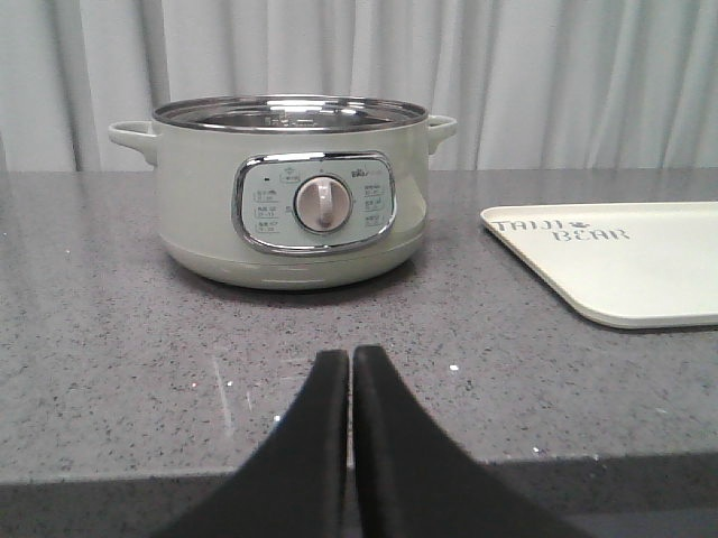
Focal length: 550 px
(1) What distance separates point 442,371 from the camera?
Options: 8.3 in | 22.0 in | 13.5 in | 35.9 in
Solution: 13.5 in
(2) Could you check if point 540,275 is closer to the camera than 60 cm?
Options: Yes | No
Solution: Yes
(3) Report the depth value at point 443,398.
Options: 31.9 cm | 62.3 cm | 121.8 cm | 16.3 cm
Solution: 31.9 cm
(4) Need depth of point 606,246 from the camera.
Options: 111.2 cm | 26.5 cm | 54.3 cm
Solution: 54.3 cm
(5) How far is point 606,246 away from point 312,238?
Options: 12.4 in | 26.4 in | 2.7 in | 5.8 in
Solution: 12.4 in
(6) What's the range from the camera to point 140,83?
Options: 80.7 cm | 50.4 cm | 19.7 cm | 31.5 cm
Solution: 80.7 cm
